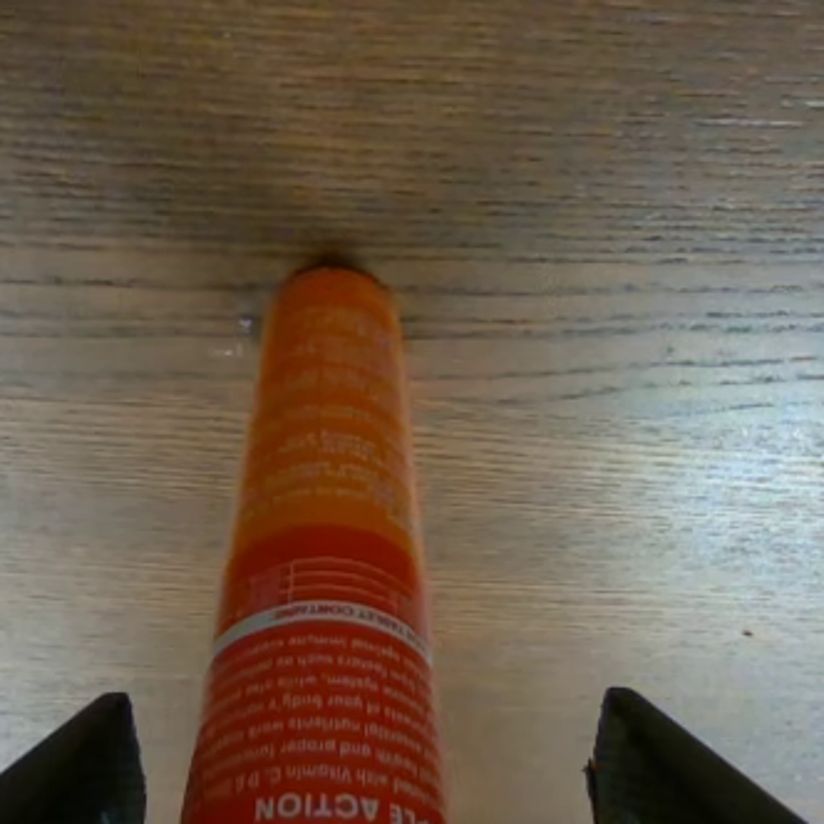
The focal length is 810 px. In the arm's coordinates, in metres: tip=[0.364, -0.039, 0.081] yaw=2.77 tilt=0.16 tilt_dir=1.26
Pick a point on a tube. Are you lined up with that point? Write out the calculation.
Tube: at (323, 547)
Going straight down, the gripper lands at: (367, 352)
Gap right in the picture ≈ -0.005 m
Gap up in the picture ≈ 0.018 m (measured in the arm's xy plane; from this camera angle, the point appears below the landing spot)
Picture right, in the arm's axes = (cos(yaw), sin(yaw)) = (cos(2.77), sin(2.77)) = (-0.932, 0.363)
Picture up, in the arm's axes = (-sin(yaw), cos(yaw)) = (-0.363, -0.932)
Move = gap right × picture right + gap up × picture up = -0.005 × (-0.932, 0.363) + 0.018 × (-0.363, -0.932) = (-0.002, -0.019) m
New position = tip + move = (0.364, -0.039) + (-0.002, -0.019) = (0.362, -0.058) m
Length of the move = √((-0.002)² + (-0.019)²) = 0.019 m
Lined up (within 0.02 m)? 0.019 < 0.02, so yes
